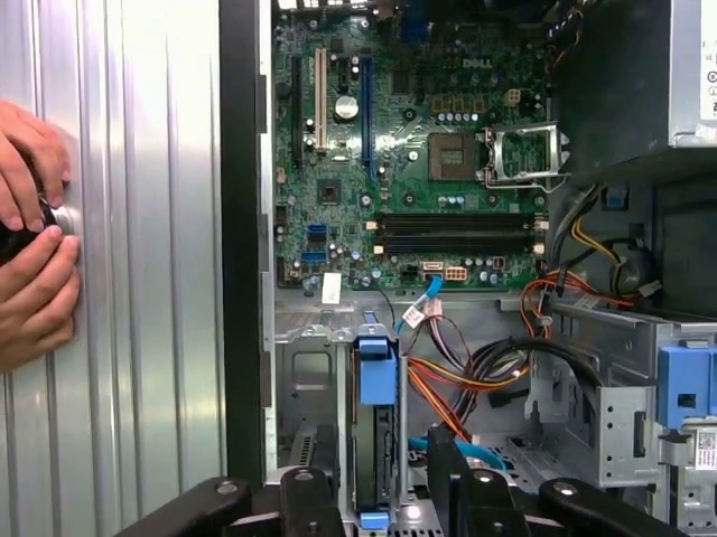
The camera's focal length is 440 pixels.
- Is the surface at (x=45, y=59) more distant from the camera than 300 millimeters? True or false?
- True
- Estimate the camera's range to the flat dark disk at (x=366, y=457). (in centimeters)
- About 26.5 centimeters
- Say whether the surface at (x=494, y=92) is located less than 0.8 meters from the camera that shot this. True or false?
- True
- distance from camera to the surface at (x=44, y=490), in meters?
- About 0.412 meters
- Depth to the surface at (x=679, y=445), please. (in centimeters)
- About 25.7 centimeters
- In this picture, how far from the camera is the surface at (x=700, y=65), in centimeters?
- About 25.8 centimeters
